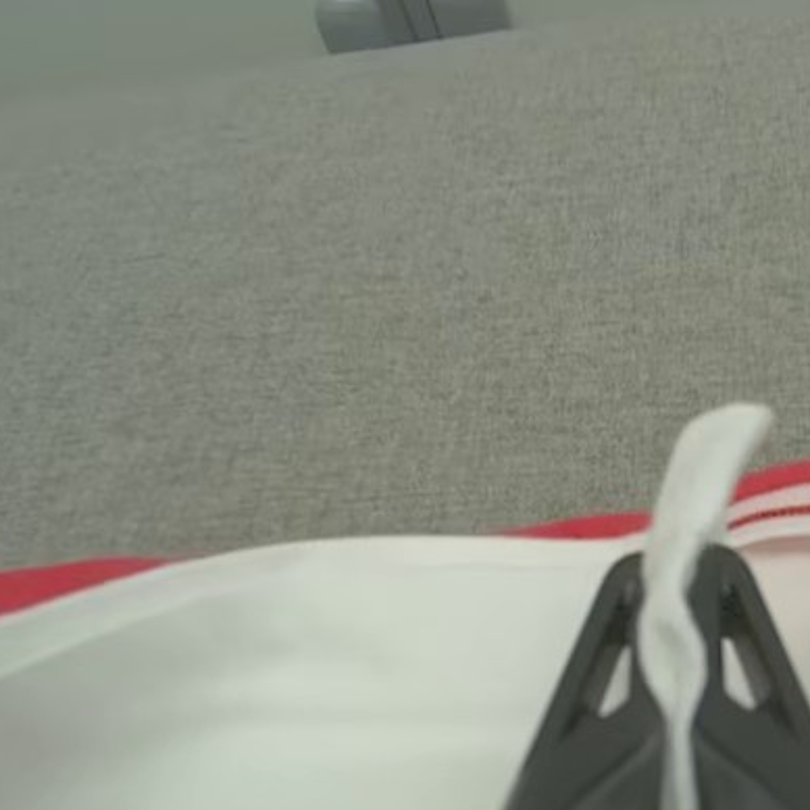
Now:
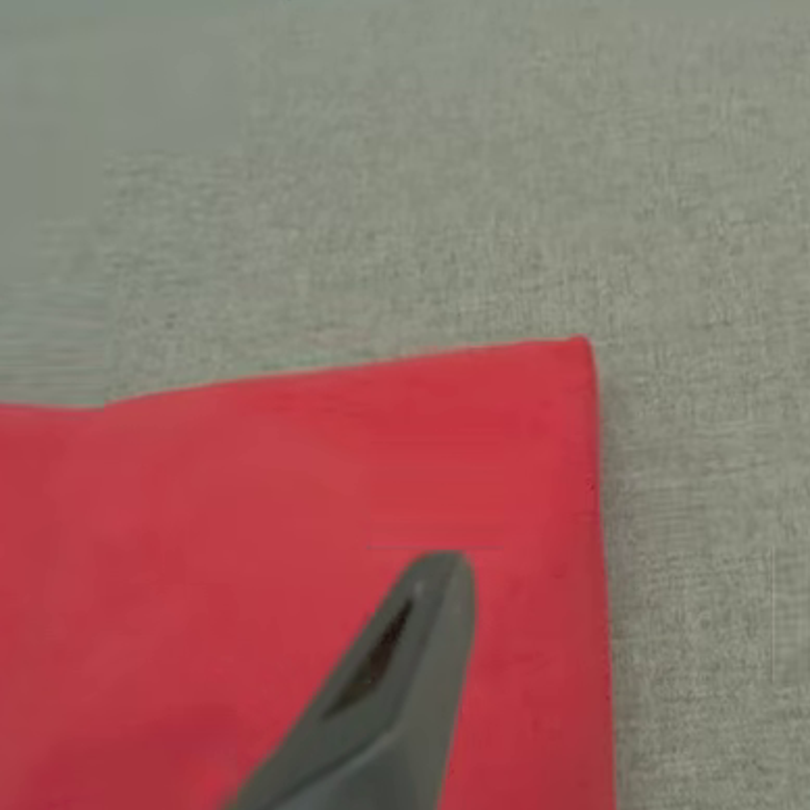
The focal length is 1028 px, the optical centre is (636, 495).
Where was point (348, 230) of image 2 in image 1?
[210, 443]
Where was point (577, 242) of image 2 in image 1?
[506, 491]
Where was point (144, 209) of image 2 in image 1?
out of view
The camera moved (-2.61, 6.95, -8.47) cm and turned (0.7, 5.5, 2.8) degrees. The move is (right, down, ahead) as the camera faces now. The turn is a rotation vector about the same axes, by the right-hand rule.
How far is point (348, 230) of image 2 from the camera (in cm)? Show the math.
Same point in image 1: (210, 443)
Lens distortion: small
With the camera's turn undone = (210, 443) rotated by (-0.7, -5.5, -2.8) degrees = (88, 478)
Disparity in x = 88 - 348 = -260 px
Pixels from centre = 88 - 636 = -548 px
Depth = (focal length × move right - pixels from centre × move ahead) / disparity = (1028 × (-2.61) - (-548) × (-8.47)) / (-260) = (-2683.08 - 4641.56) / (-260) = -7324.64 / (-260) = 28.2 cm
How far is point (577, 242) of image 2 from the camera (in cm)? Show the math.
Same point in image 1: (506, 491)
Lens distortion: small
With the camera's turn undone = (506, 491) rotated by (-0.7, -5.5, -2.8) degrees = (404, 513)
Disparity in y = 513 - 242 = 271 px
Pixels from centre = 513 - 495 = 18 px
Depth = (focal length × move down - pixels from centre × move ahead) / disparity = (1028 × 6.95 - 18 × (-8.47)) / 271 = (7144.6 - (-152.46)) / 271 = 7297.06 / 271 = 26.9 cm
